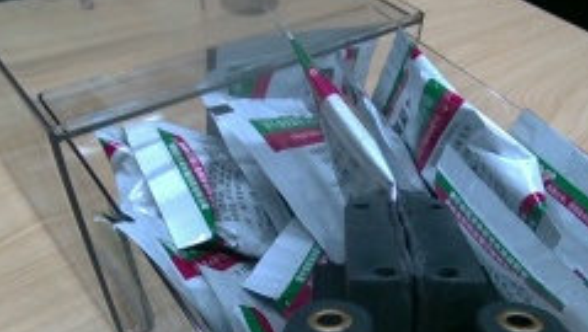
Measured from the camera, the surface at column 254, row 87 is 197 mm away.
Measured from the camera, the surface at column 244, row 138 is 162 mm away.
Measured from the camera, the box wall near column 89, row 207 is 169 mm away.
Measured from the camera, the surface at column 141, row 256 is 163 mm away.
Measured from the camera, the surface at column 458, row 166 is 163 mm away.
